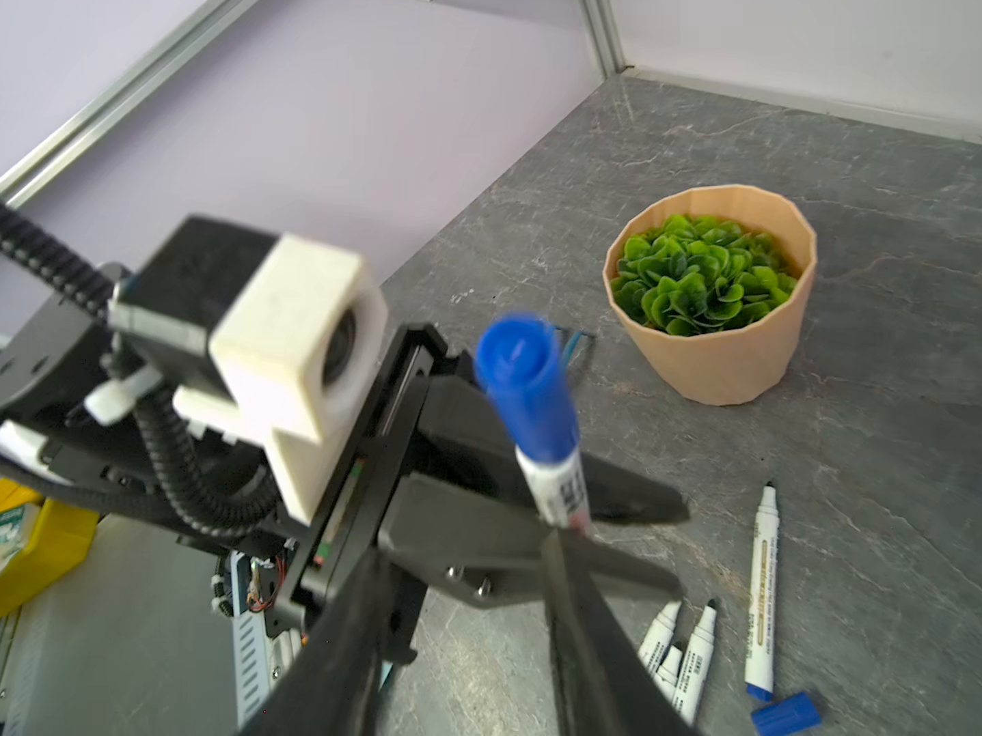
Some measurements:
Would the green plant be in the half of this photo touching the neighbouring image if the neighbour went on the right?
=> yes
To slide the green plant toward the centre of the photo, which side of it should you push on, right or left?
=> right
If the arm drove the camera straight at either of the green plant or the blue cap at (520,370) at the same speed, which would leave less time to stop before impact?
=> the blue cap
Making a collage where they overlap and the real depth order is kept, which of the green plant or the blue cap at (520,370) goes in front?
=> the blue cap
